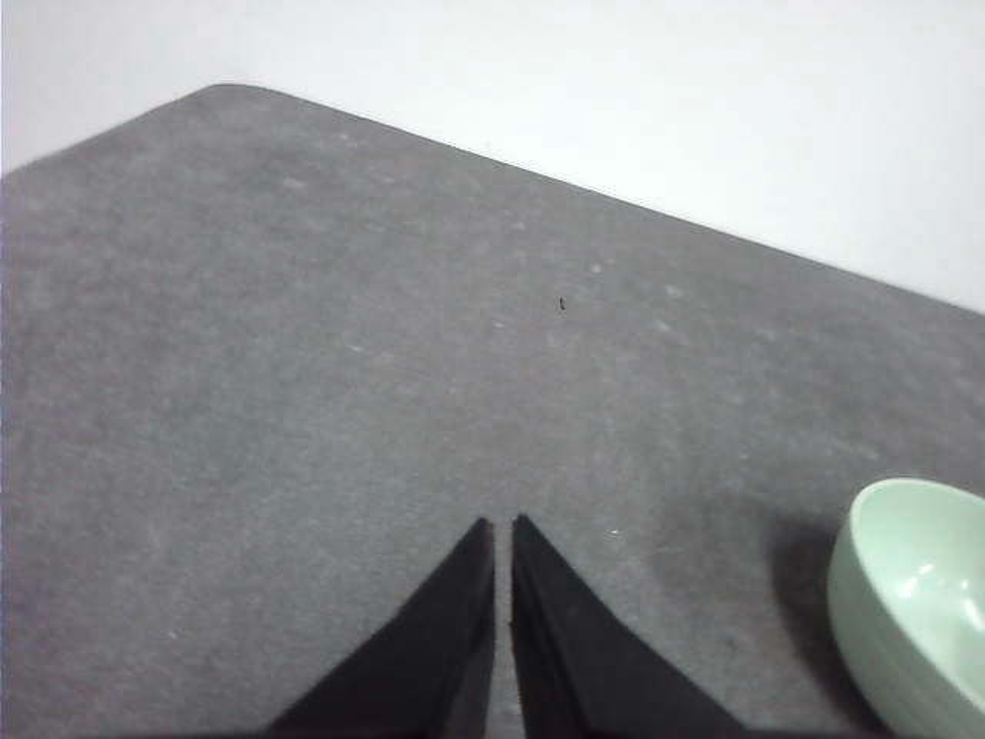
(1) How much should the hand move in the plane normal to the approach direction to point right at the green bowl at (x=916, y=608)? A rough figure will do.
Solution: right: 7in and down: 5in
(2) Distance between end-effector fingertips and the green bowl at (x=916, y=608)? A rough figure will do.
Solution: ~10in
